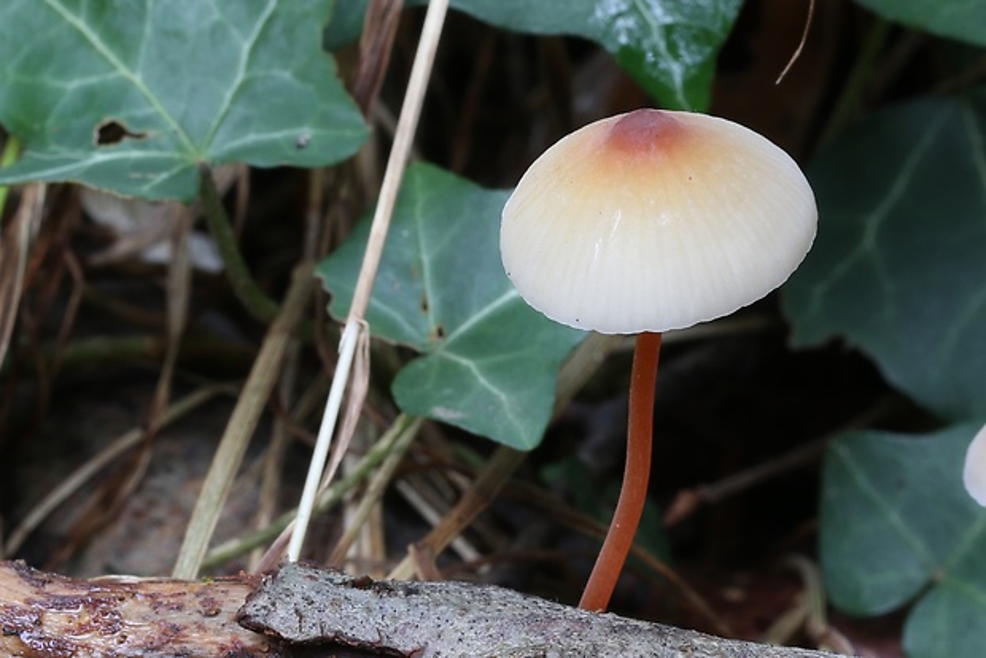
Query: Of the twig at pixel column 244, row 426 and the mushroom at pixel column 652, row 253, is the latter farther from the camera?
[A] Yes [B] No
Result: [B] No
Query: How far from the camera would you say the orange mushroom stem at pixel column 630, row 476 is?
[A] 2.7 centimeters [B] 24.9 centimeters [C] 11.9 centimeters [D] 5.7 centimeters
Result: [C] 11.9 centimeters
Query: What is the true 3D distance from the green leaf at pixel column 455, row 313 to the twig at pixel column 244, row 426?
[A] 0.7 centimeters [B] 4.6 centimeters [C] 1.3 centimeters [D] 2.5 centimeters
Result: [D] 2.5 centimeters
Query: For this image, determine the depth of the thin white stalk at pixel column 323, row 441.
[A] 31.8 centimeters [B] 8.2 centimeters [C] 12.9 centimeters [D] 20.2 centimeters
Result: [C] 12.9 centimeters
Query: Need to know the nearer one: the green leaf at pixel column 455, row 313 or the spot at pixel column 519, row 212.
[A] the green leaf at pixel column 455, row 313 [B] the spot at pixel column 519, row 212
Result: [B] the spot at pixel column 519, row 212
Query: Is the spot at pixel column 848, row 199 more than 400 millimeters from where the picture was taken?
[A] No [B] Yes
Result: [A] No
